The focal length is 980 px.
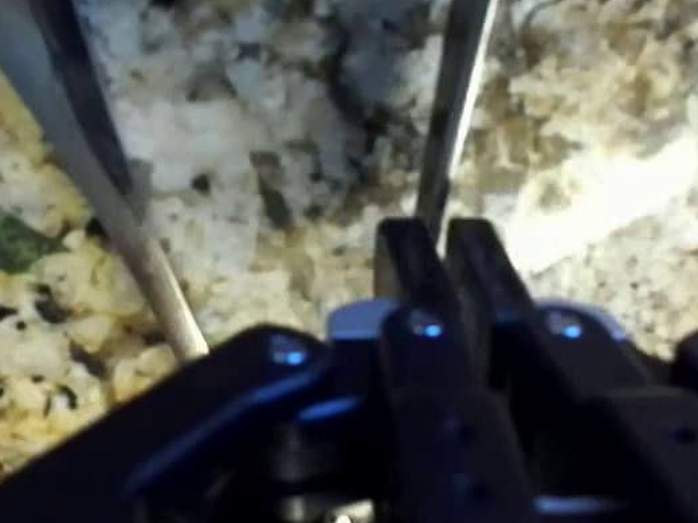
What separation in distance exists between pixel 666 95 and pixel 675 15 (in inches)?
0.60

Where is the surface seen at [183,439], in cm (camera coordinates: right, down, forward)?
(-1.7, 1.9, 10.3)

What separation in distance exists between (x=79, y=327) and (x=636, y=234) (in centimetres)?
11.2

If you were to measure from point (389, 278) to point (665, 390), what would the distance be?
53 mm

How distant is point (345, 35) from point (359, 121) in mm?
16

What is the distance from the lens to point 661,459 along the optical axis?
98 millimetres

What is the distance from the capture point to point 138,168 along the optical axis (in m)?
0.174

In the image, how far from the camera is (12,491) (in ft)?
0.309

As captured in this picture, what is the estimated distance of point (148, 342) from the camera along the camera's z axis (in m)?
0.193

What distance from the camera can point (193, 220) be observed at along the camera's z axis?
0.181 metres

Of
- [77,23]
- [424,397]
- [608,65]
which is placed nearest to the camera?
[424,397]

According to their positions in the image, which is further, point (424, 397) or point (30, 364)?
point (30, 364)

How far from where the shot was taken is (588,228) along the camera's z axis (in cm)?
19.9

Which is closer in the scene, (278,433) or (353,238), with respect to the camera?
(278,433)

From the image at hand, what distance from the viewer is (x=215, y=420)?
107 millimetres

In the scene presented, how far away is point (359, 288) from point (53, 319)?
60mm

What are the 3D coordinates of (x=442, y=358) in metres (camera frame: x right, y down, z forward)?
(0.011, 0.012, 0.122)

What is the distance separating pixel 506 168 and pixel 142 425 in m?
0.104

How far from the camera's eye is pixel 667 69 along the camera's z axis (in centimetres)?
18.4

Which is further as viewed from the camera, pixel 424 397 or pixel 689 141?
pixel 689 141

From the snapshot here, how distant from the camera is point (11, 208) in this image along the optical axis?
0.568 ft

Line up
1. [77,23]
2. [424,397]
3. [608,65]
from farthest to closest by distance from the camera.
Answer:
1. [608,65]
2. [77,23]
3. [424,397]

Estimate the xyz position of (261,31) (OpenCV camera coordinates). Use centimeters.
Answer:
(-1.5, -3.9, 16.6)
